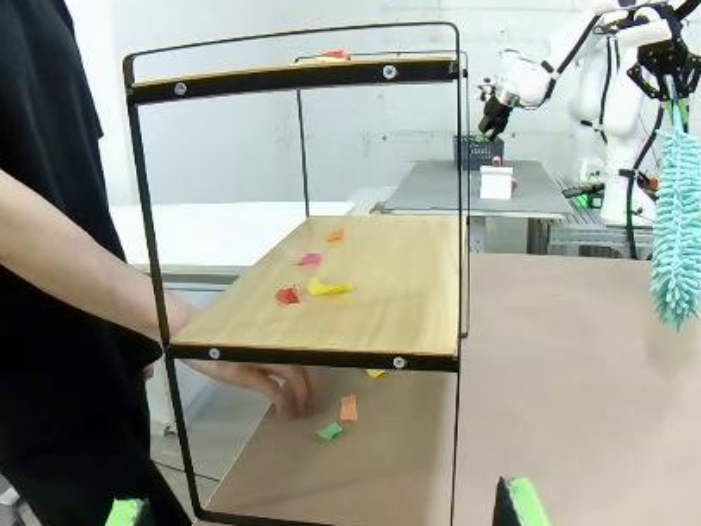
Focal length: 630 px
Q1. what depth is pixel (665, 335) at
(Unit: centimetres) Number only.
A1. 78.0

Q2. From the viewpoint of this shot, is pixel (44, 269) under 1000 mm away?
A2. Yes.

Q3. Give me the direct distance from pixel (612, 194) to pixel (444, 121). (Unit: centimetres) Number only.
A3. 157.3

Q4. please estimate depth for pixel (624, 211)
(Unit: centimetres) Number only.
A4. 203.1

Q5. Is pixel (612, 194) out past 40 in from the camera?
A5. Yes.

